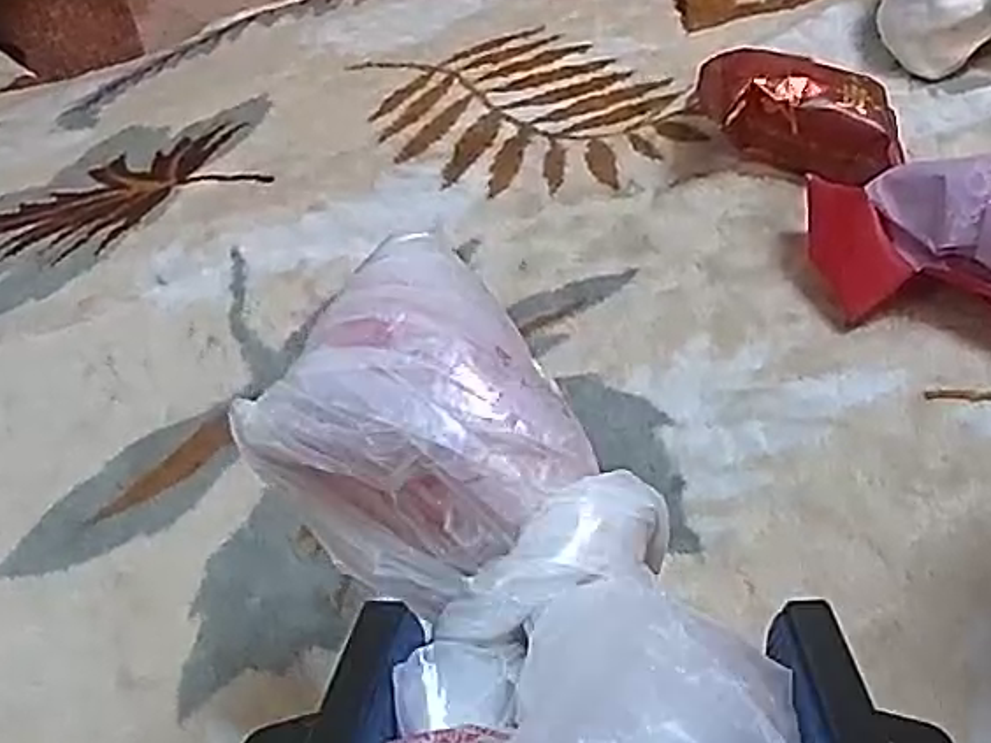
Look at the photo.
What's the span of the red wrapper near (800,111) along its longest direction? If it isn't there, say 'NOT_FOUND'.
6.6 cm
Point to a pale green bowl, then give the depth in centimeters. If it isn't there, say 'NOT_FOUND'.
NOT_FOUND
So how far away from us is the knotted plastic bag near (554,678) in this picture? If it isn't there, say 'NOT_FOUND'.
9.5 cm
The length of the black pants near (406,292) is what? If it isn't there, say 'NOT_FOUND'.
NOT_FOUND
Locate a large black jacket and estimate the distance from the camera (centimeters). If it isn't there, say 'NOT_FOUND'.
NOT_FOUND
